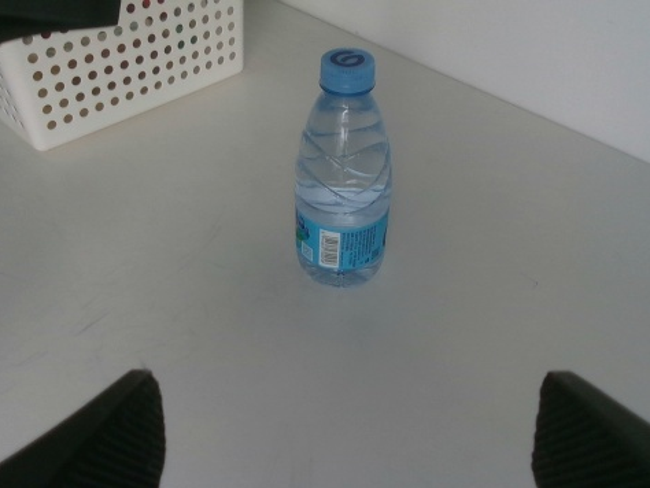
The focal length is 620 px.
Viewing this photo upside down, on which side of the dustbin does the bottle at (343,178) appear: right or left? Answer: left
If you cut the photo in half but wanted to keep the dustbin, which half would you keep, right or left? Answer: left
